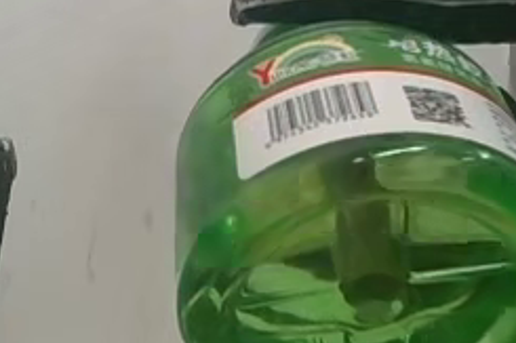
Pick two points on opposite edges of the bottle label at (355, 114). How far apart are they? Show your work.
Actual span ≈ 3.5 cm
Edges: (241, 112), (513, 118)
Span in pixels = √((513 - 241)² + (118 - 112)²) = 272 px
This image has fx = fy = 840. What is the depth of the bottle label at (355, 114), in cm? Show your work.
Distance from the camera = focal length × actual span / span in pixels = 840 × 3.5 / 272 = 10.8 cm
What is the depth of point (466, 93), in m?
0.106
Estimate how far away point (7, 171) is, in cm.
9.8
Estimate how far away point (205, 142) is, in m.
0.111
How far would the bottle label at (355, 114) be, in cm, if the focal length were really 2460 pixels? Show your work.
Distance from the camera = focal length × actual span / span in pixels = 2460 × 3.5 / 272 = 31.7 cm
